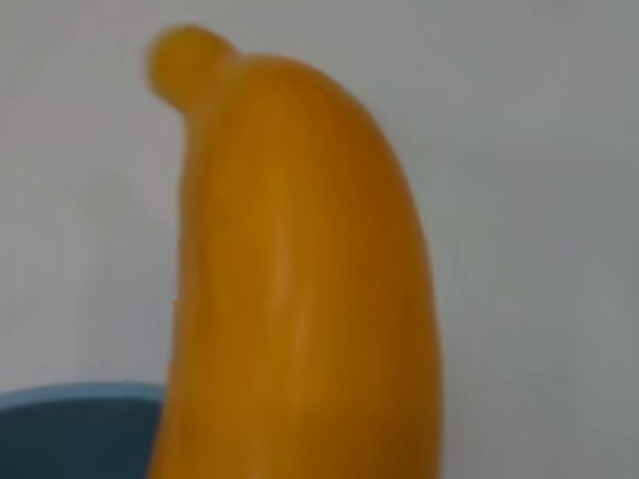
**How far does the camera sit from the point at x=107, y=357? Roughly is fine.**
About 28 centimeters.

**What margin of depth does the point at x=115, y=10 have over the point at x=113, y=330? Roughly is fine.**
Depth difference is 5 centimeters.

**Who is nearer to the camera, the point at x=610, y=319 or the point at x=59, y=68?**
The closer one is the point at x=610, y=319.

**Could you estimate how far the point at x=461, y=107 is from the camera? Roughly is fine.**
That's 31 centimeters.

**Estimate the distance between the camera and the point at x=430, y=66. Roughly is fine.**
32 centimeters or so.

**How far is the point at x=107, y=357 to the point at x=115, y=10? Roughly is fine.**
That's roughly 11 centimeters.

